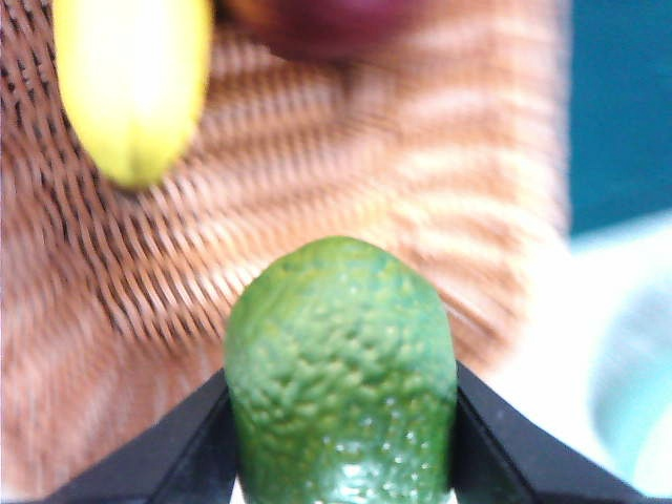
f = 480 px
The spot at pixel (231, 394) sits 9.2 centimeters from the camera.
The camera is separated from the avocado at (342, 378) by 7.8 centimeters.
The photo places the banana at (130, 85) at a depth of 13.6 centimeters.
